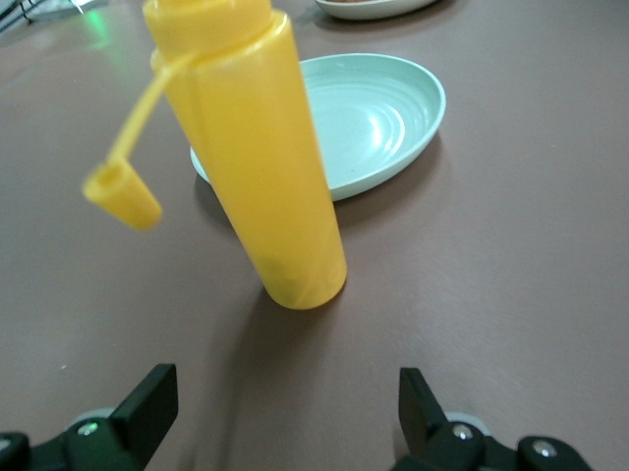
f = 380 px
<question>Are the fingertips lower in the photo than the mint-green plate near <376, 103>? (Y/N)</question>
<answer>Y</answer>
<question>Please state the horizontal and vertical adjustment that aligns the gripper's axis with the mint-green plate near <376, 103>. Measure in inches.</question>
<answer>right by 2, then up by 6</answer>
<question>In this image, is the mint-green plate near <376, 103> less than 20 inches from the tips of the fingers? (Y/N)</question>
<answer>Y</answer>
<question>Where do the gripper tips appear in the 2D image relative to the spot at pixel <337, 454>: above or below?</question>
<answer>above</answer>
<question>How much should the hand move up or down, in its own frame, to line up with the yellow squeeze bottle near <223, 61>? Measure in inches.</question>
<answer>up by 5</answer>
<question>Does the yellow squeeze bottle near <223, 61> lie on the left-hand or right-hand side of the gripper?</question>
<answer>left</answer>
